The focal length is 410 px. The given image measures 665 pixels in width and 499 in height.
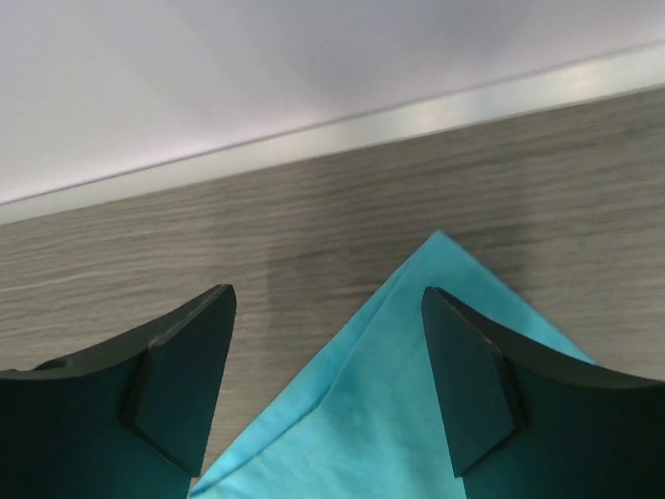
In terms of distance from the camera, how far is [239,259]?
185 millimetres

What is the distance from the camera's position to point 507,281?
0.14 m

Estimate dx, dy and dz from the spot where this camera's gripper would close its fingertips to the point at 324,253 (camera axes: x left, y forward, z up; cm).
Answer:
(0.1, 2.0, 1.6)

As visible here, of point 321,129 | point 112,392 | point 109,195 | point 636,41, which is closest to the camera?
point 112,392

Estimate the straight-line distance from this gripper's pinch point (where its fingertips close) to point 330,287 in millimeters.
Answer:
19

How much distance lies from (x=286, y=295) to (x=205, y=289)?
43mm

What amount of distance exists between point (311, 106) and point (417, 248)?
0.246 feet

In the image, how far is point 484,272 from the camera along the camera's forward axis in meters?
0.14

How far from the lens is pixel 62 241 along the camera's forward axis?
0.751 ft

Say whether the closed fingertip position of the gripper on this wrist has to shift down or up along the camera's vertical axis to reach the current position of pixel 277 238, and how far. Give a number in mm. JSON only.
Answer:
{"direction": "up", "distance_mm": 23}

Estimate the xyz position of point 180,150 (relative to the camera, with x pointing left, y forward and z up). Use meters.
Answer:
(0.075, 0.197, 0.048)

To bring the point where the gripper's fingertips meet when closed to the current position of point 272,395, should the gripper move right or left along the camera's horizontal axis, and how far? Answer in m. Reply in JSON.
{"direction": "left", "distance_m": 0.024}

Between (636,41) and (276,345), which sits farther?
(276,345)

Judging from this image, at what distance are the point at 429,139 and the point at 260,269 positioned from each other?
90mm

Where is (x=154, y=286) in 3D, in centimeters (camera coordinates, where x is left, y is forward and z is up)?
(9.0, 20.2, -1.9)

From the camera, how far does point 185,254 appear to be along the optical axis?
0.644 feet

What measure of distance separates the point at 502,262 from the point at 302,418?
0.329 ft

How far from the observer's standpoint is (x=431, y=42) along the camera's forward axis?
14.4cm

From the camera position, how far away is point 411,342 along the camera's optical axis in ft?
0.50

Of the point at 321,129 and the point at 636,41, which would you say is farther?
the point at 321,129

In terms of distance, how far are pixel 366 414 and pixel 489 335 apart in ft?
0.25

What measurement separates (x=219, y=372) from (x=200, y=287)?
0.223ft

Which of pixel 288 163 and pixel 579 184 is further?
pixel 288 163

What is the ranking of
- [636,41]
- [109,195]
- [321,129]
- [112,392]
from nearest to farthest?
[112,392], [636,41], [321,129], [109,195]

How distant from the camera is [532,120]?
0.14 meters

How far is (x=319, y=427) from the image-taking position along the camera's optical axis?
0.540ft

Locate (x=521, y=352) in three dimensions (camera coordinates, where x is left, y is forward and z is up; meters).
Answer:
(-0.040, 0.087, -0.022)
